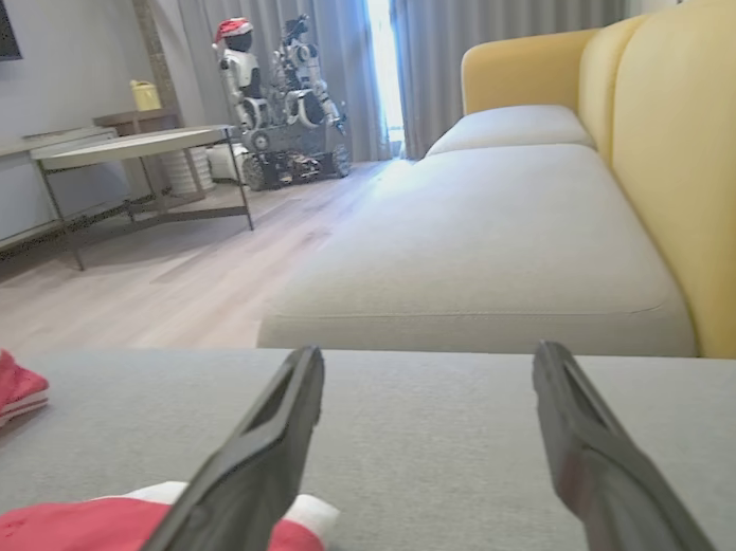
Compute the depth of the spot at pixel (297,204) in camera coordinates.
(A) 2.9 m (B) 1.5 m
A

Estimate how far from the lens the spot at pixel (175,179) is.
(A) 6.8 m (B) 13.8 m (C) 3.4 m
C

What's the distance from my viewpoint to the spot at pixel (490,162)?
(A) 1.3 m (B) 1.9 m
A

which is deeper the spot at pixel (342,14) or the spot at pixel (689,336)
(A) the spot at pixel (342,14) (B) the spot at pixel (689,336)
A

